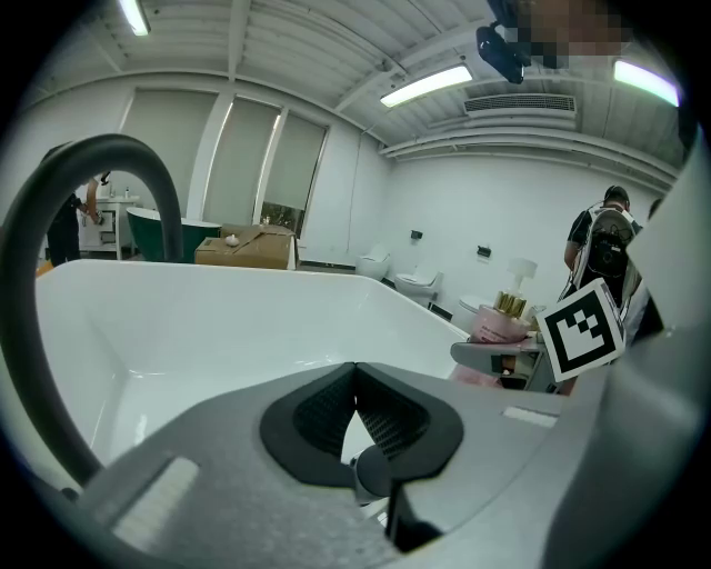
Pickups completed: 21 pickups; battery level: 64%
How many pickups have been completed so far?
21 pickups
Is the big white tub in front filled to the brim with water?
No, the tub isn't filled with water.
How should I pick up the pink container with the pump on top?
Grip it gently around its body and keep it upright, without pressing on the pump.
Quick one: pixel (286, 266) or the bottle at pixel (500, 320), which is farther out from the camera?
That would be pixel (286, 266).
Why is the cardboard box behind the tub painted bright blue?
The cardboard box is actually brown, not bright blue.
What is the Euclidean distance between pixel (312, 357) and pixel (231, 186) in meters?
About 2.76 meters apart.
Pixel (278, 197) to the bottle at pixel (500, 320), how far in meters?
Approximately 3.07 meters.
I want to know how far pixel (312, 357) is from the camera. Measure in meters.
Looks like 0.80 meters.
